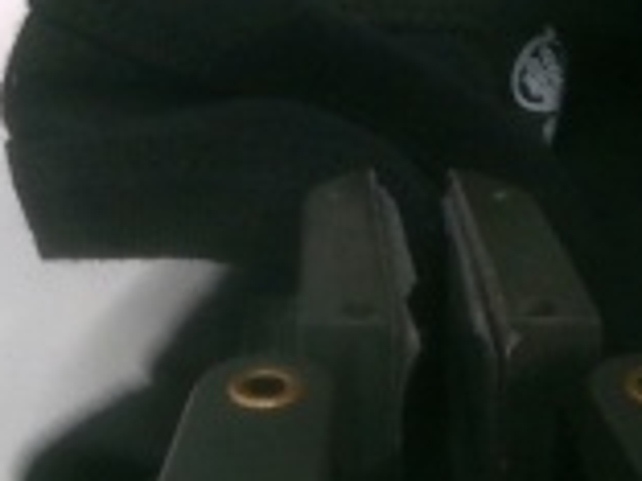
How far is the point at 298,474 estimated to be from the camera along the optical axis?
6.1 cm

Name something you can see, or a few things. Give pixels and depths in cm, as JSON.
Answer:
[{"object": "garment", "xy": [199, 133], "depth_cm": 11.4}, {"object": "small white logo", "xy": [532, 80], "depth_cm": 17.0}]

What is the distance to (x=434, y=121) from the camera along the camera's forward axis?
0.124m

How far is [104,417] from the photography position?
156mm

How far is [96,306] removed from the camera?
0.168 meters

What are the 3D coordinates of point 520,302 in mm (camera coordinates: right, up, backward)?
(18, -5, -81)

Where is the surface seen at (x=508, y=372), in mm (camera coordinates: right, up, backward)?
(16, -11, -78)

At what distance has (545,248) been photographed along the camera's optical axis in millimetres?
90

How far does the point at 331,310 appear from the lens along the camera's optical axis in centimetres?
8.1

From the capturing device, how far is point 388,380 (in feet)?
0.259

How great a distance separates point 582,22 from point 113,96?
3.89 inches

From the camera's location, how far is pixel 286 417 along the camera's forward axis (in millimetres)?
68
